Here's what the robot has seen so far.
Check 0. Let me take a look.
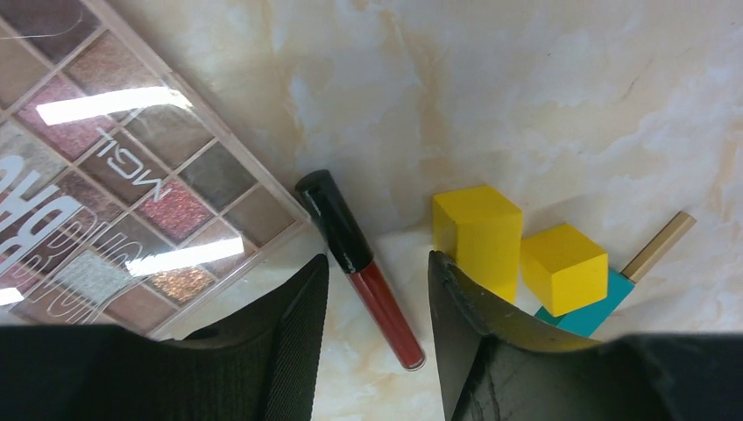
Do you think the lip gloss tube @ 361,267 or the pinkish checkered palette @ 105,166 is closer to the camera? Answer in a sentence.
Of the two, the lip gloss tube @ 361,267 and the pinkish checkered palette @ 105,166, the one nearest the camera is the pinkish checkered palette.

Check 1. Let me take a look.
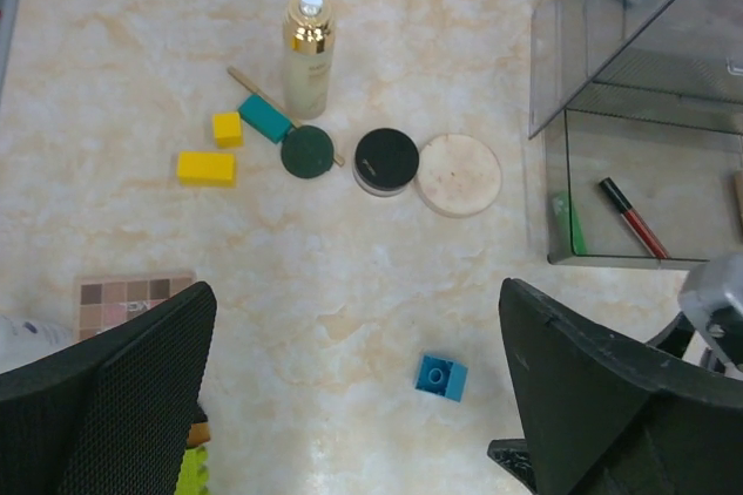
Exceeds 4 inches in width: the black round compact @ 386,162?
No.

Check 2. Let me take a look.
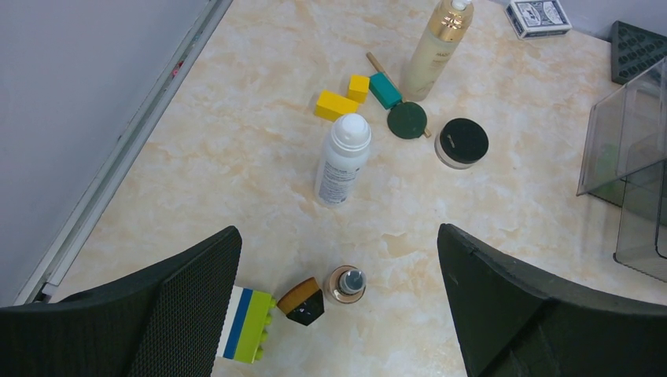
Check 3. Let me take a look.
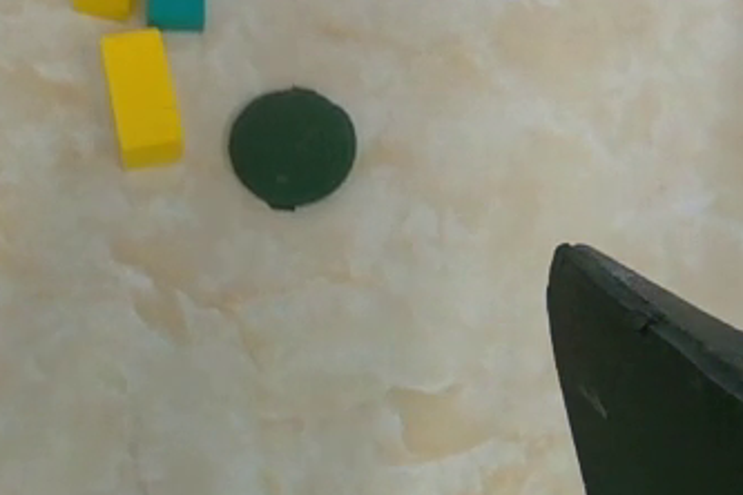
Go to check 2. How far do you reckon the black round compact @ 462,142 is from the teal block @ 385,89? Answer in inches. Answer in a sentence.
The estimated distance from the teal block @ 385,89 to the black round compact @ 462,142 is 5.0 inches.

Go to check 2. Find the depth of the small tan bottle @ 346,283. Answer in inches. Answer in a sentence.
Seen from the camera, the small tan bottle @ 346,283 lies at a depth of 11.2 inches.

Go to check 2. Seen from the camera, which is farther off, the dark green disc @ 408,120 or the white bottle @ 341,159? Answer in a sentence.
In terms of distance to the camera, between the dark green disc @ 408,120 and the white bottle @ 341,159 the larger belongs to the dark green disc.

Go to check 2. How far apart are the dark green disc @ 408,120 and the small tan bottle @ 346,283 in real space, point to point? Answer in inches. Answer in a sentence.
The distance of the dark green disc @ 408,120 from the small tan bottle @ 346,283 is about 10.0 inches.

